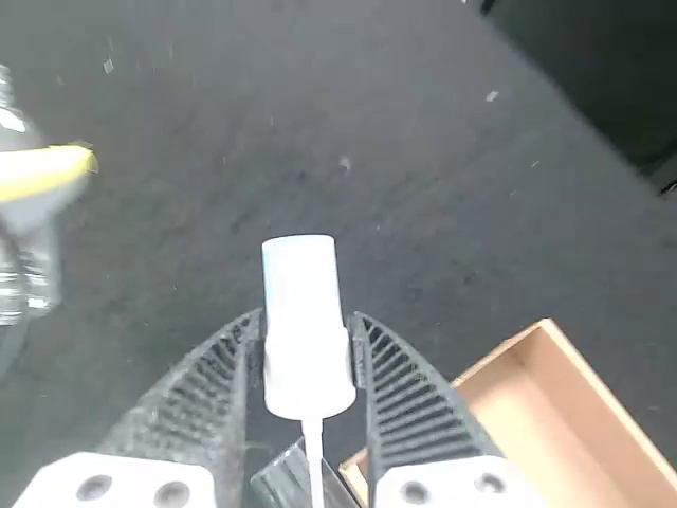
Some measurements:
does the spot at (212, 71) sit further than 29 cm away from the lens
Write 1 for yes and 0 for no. 1
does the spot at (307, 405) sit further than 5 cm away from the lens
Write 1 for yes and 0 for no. 1
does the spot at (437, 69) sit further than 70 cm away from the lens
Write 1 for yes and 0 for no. 0
